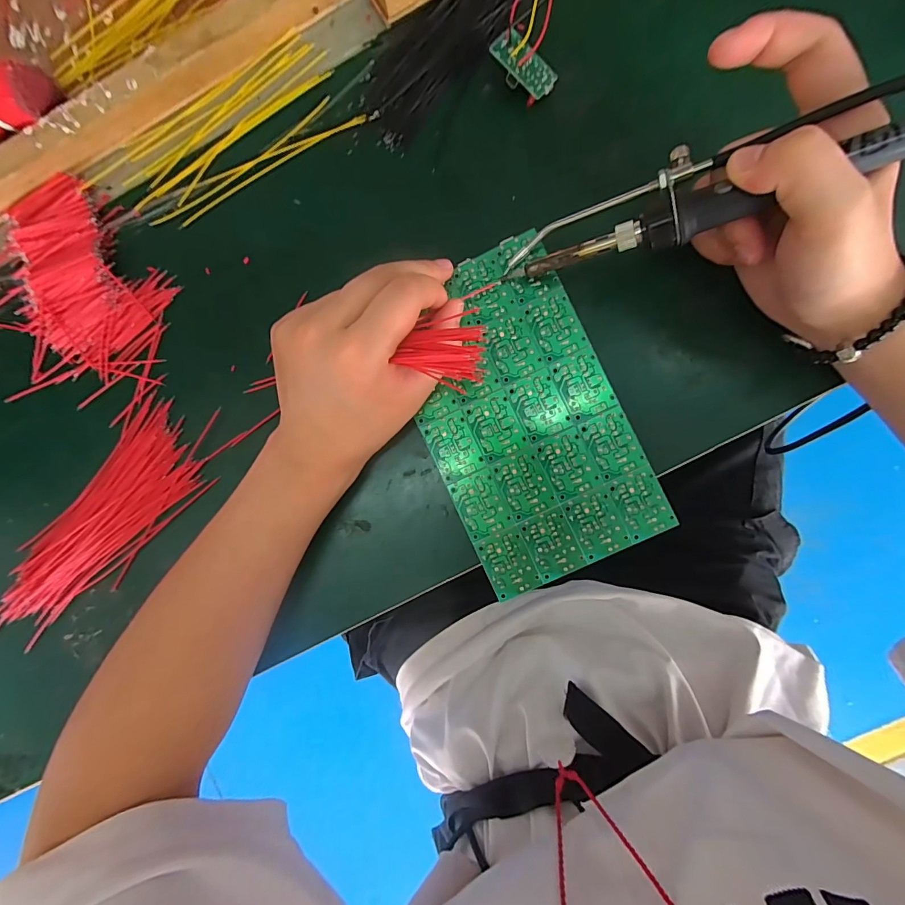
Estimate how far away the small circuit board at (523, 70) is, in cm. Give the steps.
Edges: (496, 38), (548, 94)
Actual span ≈ 4.2 cm
Apparent span = √((548 - 496)² + (94 - 38)²) = 76 px
Focal length ≈ 430 px
Depth = focal length × actual span / apparent span = 430 × 4.2 / 76 = 23.8 cm
